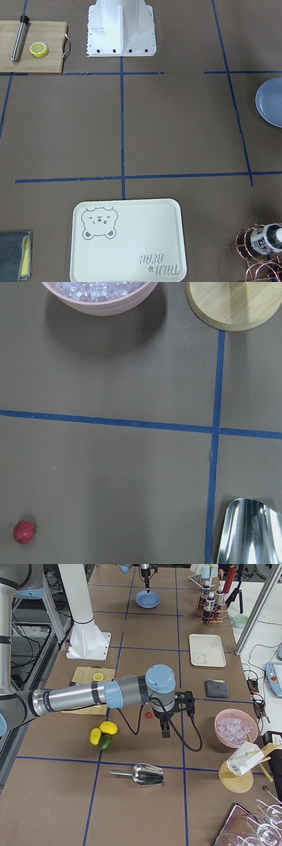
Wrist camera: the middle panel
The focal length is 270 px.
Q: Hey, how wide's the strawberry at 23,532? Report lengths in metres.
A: roughly 0.032 m
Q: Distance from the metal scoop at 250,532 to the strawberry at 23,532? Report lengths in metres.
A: About 0.315 m, straight-line.
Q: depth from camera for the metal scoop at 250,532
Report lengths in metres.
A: The metal scoop at 250,532 sits about 0.367 m away.
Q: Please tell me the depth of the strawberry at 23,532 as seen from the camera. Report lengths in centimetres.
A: 38.9 cm.
